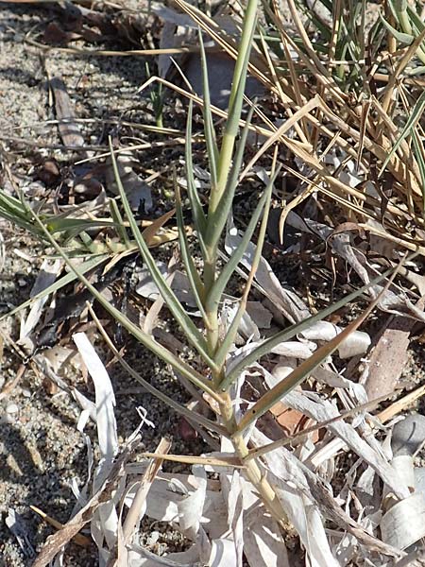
**what is distance of the wood fragment seen at [65, 114] to the camera**
59.8 cm.

**How much distance separates the camera from the surface at [61, 87]?**
61.0 cm.

**If I'm looking through this camera, how far away is the surface at [261, 168]?**
53.8 cm.

